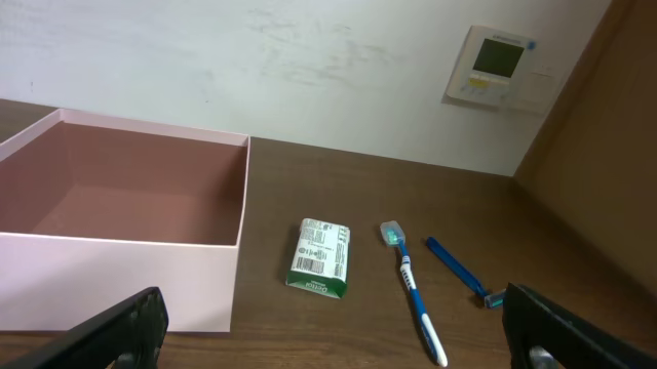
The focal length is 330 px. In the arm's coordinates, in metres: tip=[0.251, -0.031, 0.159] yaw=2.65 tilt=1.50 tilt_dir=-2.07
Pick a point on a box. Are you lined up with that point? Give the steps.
Box: at (124, 188)
Going straight down, the gripper lands: below the picture
Gap right in the picture ≈ -0.211 m
Gap up in the picture ≈ 0.275 m
Picture right, in the arm's axes = (cos(yaw), sin(yaw)) = (cos(2.65), sin(2.65)) = (-0.882, 0.472)
Picture up, in the arm's axes = (-sin(yaw), cos(yaw)) = (-0.472, -0.882)
Move = gap right · picture right + gap up · picture up = -0.211 · (-0.882, 0.472) + 0.275 · (-0.472, -0.882) = (0.056, -0.342) m
Goal = tip + move = (0.251, -0.031) + (0.056, -0.342) = (0.307, -0.373) m
Length of the move = √(0.056² + (-0.342)²) = 0.347 m
Lined up (within 0.02 m)? 0.347 ≥ 0.02, so no
